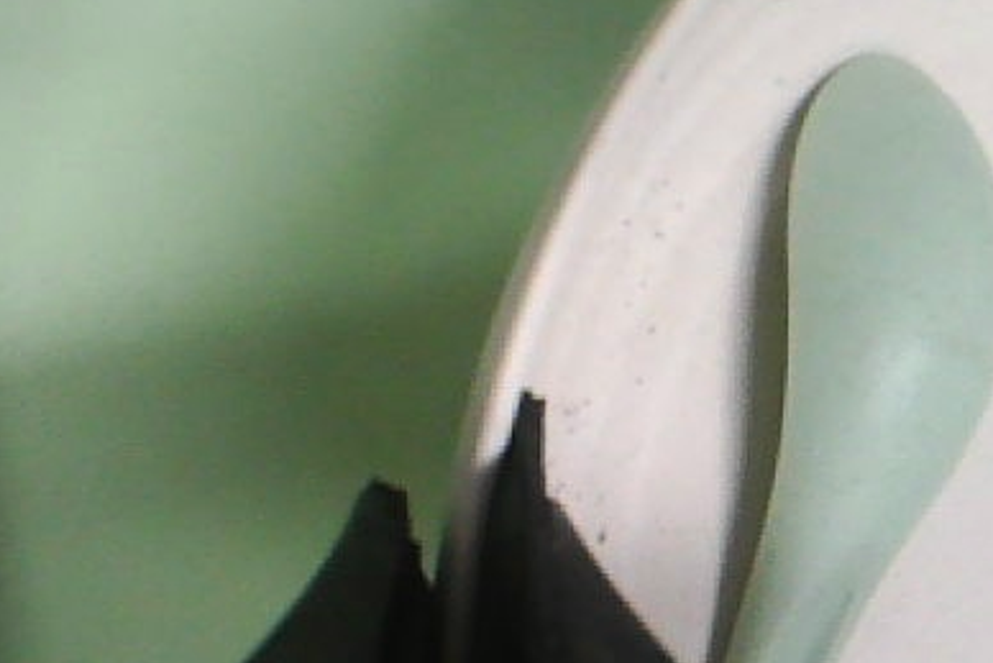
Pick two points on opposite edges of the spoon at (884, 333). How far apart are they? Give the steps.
True size: about 8.8 cm
Endpoints: (835, 655), (924, 78)
Size in pixels = sqrt((924 - 835)^2 + (655 - 78)^2) = 584 px
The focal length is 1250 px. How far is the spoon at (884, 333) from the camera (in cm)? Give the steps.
Depth = focal length * true size / size in pixels = 1250 * 8.8 / 584 = 18.8 cm
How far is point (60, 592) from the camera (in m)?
0.18
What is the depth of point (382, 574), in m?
0.10
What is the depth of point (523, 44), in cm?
23.4
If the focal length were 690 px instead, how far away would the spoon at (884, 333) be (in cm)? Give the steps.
Depth = focal length * true size / size in pixels = 690 * 8.8 / 584 = 10.4 cm
